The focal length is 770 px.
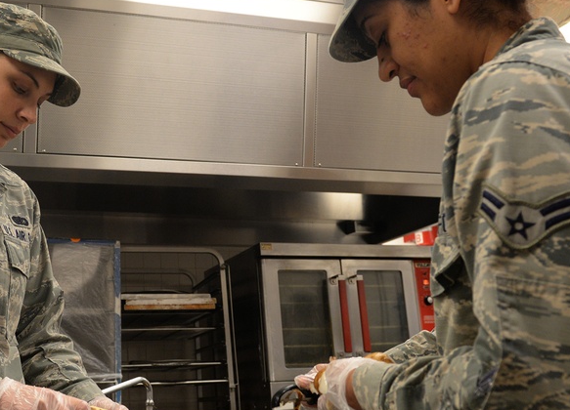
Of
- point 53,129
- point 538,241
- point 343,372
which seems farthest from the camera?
point 53,129

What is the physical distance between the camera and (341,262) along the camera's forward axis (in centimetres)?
335

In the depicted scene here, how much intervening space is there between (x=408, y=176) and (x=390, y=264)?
44cm

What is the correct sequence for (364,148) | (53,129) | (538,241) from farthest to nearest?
(364,148) → (53,129) → (538,241)

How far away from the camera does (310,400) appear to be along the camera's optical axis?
1222mm

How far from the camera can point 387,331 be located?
11.3 ft

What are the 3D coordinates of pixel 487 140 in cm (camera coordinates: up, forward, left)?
(7, 79, -20)

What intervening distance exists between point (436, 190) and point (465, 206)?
255cm

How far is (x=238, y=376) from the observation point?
3.29m

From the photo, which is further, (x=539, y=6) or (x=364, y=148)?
(x=364, y=148)

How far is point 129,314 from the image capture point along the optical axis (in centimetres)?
316

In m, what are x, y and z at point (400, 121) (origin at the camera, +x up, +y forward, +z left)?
(0.35, 3.27, -0.49)

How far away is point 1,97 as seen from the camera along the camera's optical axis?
1.71 meters

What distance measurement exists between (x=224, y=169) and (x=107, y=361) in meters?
0.85

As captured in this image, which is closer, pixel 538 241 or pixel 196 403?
pixel 538 241

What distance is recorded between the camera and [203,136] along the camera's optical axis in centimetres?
294

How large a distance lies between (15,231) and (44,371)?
349 millimetres

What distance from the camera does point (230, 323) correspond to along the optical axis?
10.7ft

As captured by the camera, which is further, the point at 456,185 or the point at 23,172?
the point at 23,172

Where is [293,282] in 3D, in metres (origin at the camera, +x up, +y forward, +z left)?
(-0.33, 3.28, -0.04)

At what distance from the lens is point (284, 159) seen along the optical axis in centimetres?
306

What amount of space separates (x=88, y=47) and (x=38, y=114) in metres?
0.33

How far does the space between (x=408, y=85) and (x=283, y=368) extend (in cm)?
213
